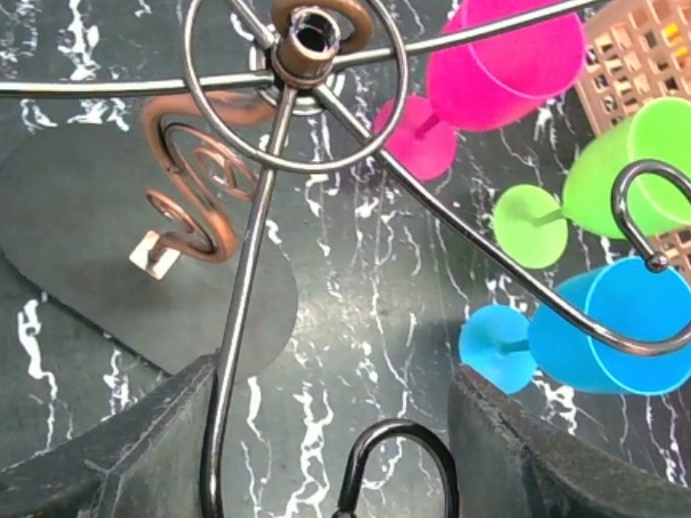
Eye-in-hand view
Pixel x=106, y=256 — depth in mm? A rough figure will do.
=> about 430 mm
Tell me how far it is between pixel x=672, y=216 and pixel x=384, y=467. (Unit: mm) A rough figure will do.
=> about 264 mm
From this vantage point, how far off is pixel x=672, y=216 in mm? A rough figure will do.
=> about 390 mm
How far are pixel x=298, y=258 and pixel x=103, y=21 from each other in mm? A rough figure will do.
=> about 227 mm
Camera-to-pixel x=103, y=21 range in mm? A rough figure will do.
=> about 472 mm
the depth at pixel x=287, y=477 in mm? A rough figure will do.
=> about 443 mm
